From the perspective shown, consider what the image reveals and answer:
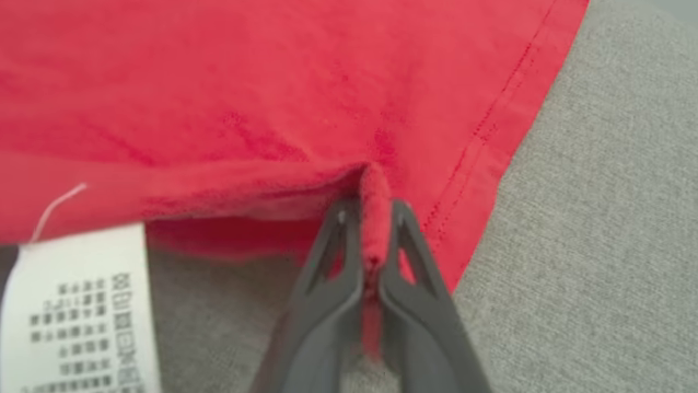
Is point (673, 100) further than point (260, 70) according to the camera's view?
Yes

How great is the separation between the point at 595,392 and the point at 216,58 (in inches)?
6.53

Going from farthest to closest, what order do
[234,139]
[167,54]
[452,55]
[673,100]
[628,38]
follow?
1. [628,38]
2. [673,100]
3. [452,55]
4. [167,54]
5. [234,139]

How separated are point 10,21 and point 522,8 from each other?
224 millimetres

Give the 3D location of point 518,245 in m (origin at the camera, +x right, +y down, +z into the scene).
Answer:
(0.057, 0.017, 0.184)

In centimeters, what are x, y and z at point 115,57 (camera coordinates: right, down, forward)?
(-8.2, -4.9, 18.5)

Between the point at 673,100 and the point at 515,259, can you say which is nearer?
the point at 515,259

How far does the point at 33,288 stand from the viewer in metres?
0.09

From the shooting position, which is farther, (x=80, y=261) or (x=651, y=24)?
(x=651, y=24)

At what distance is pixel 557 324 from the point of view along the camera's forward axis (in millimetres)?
171

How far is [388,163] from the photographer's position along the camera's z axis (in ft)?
0.59

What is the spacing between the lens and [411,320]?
7.6 centimetres

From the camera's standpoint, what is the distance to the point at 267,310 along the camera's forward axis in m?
0.15

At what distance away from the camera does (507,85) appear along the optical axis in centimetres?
22.3

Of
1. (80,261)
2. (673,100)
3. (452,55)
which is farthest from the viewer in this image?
(673,100)

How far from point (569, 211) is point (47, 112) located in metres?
0.18

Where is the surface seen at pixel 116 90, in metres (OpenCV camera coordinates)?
(-0.077, -0.035, 0.177)

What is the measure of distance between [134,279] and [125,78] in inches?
4.32

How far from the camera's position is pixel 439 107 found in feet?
0.67

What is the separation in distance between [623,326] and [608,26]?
0.19 meters

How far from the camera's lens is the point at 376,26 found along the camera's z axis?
223mm

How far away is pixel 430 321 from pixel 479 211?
112mm

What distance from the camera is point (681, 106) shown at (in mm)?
260
